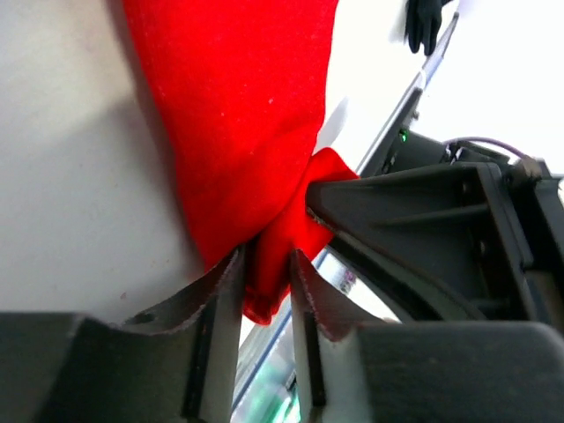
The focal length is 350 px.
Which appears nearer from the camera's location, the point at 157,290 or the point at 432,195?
the point at 157,290

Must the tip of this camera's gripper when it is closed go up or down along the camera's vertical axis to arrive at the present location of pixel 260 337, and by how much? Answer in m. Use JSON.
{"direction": "down", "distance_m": 0.083}

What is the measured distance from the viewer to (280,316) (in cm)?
31.0

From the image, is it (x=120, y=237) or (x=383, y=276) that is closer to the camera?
(x=120, y=237)

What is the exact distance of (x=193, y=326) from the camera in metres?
0.067

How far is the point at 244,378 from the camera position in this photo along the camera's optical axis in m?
0.288

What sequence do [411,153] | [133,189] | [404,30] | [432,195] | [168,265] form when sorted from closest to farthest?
1. [133,189]
2. [168,265]
3. [432,195]
4. [404,30]
5. [411,153]

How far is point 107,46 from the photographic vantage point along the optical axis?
62 millimetres

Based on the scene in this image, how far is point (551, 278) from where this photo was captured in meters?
0.127

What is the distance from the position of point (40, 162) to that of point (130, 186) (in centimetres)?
2.3

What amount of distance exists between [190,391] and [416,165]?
389 millimetres

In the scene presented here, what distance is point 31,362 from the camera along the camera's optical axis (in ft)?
0.104

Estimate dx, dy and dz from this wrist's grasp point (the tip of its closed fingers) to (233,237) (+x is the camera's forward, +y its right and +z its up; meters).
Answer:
(-0.019, -0.012, 0.009)

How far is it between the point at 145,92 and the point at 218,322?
58 millimetres

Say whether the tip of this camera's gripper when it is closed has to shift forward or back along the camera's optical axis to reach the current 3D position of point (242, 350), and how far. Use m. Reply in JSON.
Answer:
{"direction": "forward", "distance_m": 0.098}

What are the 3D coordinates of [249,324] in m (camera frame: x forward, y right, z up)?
(0.235, -0.021, -0.076)

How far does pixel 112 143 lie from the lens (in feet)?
0.237

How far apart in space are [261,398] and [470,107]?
0.617 meters

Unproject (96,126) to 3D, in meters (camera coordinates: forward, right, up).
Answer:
(0.067, -0.036, 0.017)

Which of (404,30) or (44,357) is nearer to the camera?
(44,357)

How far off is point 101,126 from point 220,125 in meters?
0.034

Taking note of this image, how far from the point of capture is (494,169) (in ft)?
0.490

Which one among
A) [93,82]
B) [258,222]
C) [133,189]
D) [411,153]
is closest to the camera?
[93,82]

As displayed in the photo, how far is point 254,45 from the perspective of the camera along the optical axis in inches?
3.71

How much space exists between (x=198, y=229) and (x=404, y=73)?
1.023 feet

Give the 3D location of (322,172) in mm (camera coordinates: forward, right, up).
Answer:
(168, 20, 20)

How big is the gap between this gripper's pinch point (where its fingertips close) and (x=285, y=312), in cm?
19.2
